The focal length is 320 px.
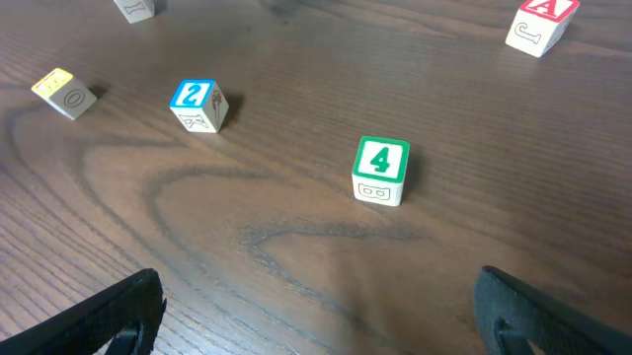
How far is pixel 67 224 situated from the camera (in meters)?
0.240

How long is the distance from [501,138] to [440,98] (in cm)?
5.2

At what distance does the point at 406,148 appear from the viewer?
188 mm

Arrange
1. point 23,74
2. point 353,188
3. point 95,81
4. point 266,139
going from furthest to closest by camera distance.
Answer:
point 23,74 > point 95,81 > point 266,139 > point 353,188

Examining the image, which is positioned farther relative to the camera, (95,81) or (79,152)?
(95,81)

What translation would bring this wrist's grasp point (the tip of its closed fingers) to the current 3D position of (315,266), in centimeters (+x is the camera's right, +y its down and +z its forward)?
(0.2, 2.0, 9.8)

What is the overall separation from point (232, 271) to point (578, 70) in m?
0.283

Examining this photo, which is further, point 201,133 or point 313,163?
point 201,133

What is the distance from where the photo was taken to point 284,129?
251 millimetres

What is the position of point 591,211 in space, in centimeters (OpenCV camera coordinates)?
(16.0, 2.0, 18.2)

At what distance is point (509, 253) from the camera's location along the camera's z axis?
7.02 inches

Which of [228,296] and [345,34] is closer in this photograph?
[228,296]

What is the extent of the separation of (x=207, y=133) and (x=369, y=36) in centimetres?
16.7

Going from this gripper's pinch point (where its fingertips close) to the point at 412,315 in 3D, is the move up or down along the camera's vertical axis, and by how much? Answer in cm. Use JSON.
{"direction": "down", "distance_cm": 4.0}

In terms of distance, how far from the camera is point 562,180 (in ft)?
0.637

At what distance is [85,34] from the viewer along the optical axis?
1.232 ft

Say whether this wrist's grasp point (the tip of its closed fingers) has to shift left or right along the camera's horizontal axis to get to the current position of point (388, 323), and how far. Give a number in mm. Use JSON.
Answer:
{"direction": "right", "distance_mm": 41}

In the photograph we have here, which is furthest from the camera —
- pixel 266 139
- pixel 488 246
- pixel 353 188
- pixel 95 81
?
pixel 95 81

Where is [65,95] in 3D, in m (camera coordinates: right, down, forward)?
(-0.223, -0.073, 0.286)

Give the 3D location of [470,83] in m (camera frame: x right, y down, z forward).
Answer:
(0.120, -0.071, 0.244)

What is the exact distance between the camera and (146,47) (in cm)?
33.9

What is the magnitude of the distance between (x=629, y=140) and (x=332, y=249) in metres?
0.199

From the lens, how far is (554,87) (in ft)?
0.753

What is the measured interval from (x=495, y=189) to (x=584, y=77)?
0.119 m

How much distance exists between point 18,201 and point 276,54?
0.819 feet

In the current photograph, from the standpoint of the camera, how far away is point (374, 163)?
0.188 metres

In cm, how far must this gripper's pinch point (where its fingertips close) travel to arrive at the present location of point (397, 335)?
9.8
